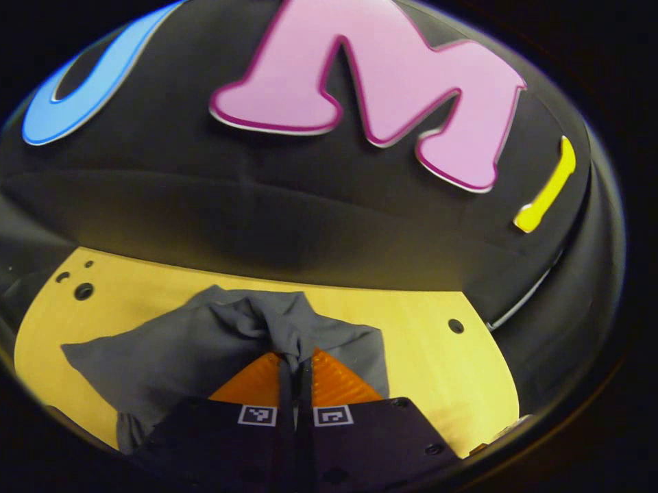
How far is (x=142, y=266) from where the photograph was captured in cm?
32.7

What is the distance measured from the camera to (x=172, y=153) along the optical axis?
16.5 cm

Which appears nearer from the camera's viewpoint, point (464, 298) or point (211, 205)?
point (211, 205)

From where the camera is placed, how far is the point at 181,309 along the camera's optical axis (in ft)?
0.92

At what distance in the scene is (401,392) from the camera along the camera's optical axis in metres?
0.27

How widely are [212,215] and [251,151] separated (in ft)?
0.36

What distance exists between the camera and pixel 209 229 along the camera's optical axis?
26.3 cm

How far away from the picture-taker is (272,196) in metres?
0.23

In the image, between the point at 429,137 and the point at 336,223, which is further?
the point at 336,223

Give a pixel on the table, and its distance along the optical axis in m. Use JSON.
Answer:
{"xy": [448, 370], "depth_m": 0.329}

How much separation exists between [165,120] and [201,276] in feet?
1.06

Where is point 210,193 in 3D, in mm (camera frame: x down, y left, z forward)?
(-70, 133, 216)

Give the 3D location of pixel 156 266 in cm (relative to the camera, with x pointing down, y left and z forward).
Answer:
(4.4, 34.6, 34.2)

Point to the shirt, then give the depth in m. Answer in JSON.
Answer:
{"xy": [188, 342], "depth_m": 0.236}

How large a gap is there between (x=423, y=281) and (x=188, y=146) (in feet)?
1.63

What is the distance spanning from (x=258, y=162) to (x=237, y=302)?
0.811ft

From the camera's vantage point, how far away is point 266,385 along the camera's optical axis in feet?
0.27

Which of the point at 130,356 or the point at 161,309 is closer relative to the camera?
the point at 130,356

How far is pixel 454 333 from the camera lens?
425mm
